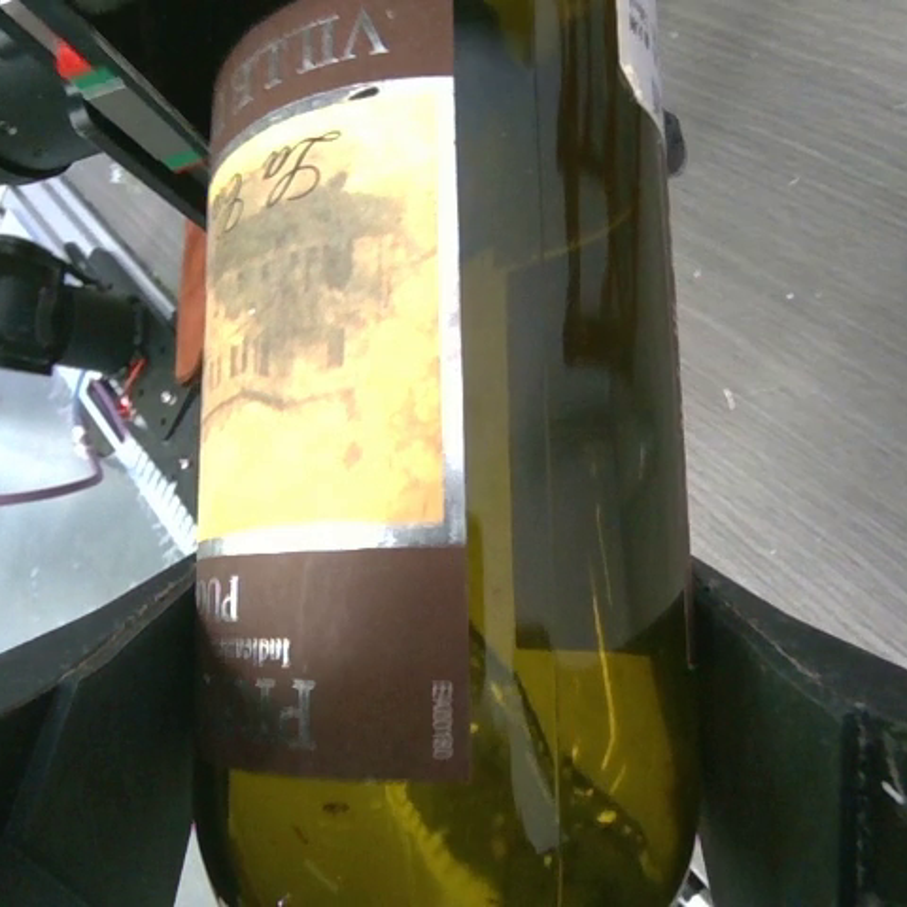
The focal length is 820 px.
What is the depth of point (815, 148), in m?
0.353
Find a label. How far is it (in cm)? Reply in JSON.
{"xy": [331, 562], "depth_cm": 9.5}
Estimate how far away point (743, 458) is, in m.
0.361
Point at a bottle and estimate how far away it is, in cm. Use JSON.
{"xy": [448, 718], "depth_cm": 8.9}
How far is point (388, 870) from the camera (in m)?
0.088
